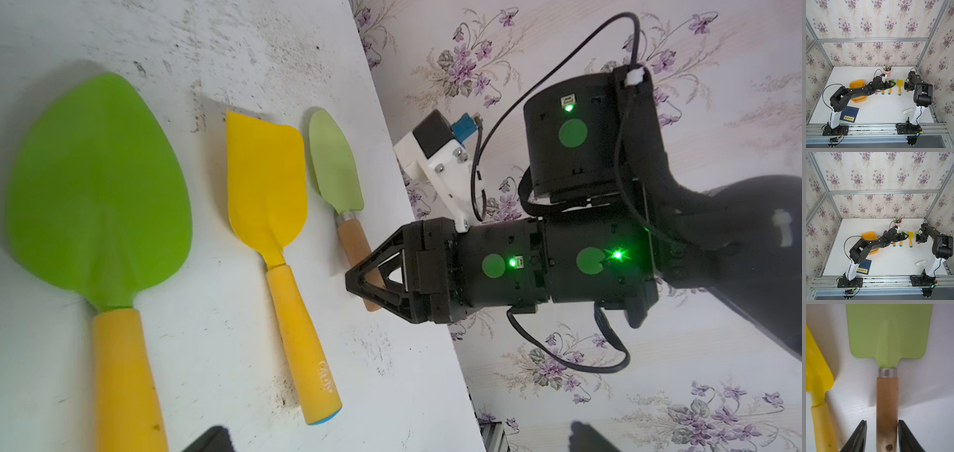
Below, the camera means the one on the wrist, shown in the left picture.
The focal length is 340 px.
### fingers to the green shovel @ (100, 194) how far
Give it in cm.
18.2 cm.

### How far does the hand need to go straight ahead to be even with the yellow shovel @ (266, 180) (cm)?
17.4 cm.

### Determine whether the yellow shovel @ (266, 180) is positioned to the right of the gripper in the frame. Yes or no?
No.

